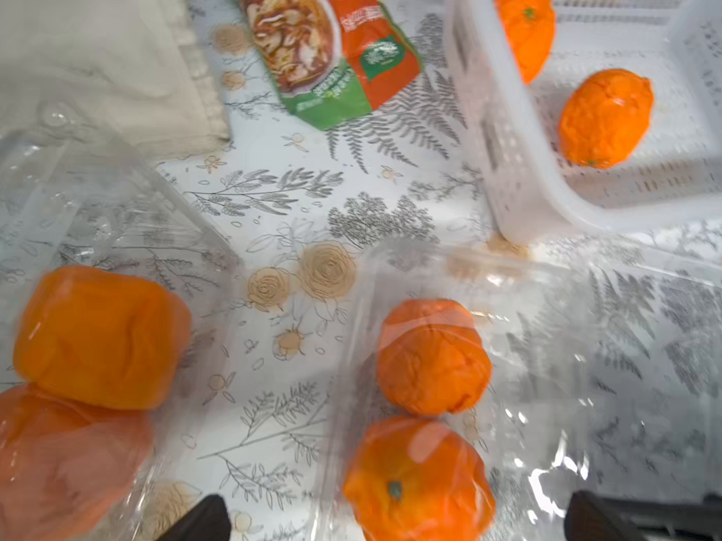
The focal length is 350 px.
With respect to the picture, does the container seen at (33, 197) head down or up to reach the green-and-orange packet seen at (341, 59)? Up.
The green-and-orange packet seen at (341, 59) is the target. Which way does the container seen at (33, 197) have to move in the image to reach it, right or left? Right.
